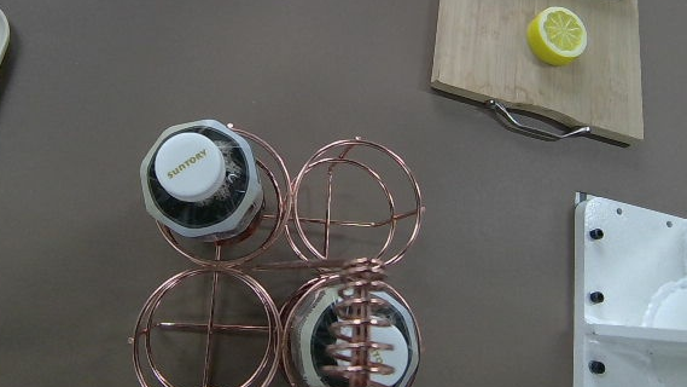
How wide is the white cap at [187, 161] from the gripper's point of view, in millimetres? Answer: Close to 34 mm.
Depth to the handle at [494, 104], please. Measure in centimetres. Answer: Maybe 56.3 cm.
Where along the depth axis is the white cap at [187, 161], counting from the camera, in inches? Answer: The white cap at [187, 161] sits about 11.4 in away.
